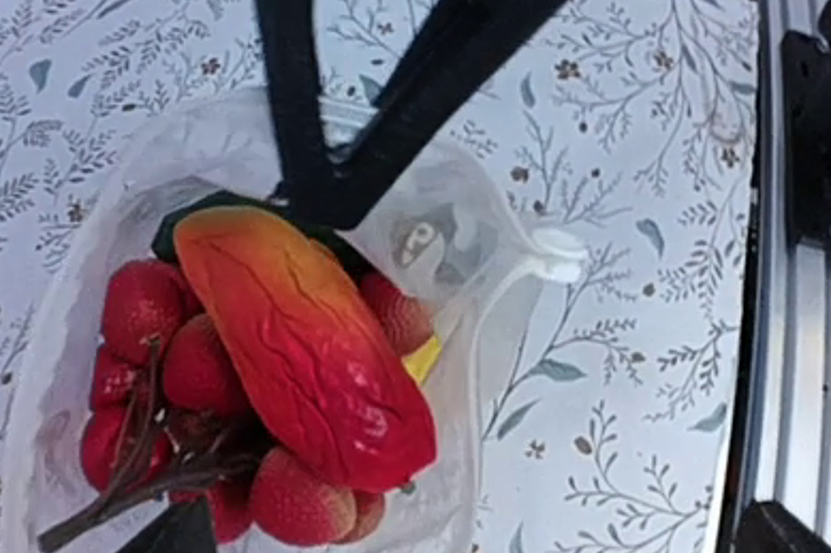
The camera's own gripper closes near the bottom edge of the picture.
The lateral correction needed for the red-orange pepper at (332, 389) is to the left.
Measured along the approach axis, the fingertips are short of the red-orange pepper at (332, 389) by 10cm.
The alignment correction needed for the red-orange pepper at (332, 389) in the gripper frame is 4cm left and 6cm down.
